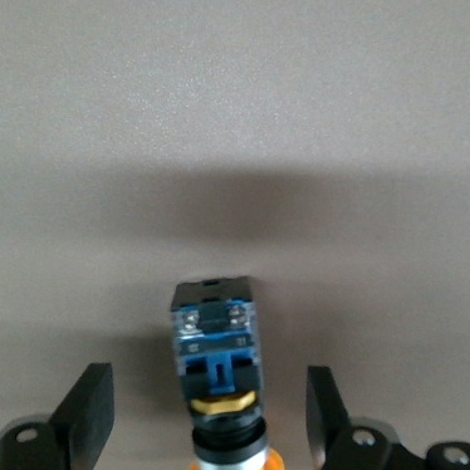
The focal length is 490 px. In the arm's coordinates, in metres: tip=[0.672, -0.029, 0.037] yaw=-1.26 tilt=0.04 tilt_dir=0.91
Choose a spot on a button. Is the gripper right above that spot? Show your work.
Button: pixel (215, 392)
Going straight down, the gripper lands at: (214, 378)
Error right in the picture: about 0.000 m
Error up in the picture: about -0.005 m
Picture right, in the arm's axes = (cos(yaw), sin(yaw)) = (cos(-1.26), sin(-1.26)) = (0.306, -0.952)
Picture up, in the arm's axes = (-sin(yaw), cos(yaw)) = (0.952, 0.306)
Move = error right * picture right + error up * picture up = 0.000 * (0.306, -0.952) + (-0.005) * (0.952, 0.306) = (-0.005, -0.002) m
Goal = tip + move = (0.672, -0.029) + (-0.005, -0.002) = (0.667, -0.031) m
Distance to move = sqrt((-0.005)^2 + (-0.002)^2) = 0.005 m
Lined up (within 0.02 m)? 0.005 < 0.02, so yes
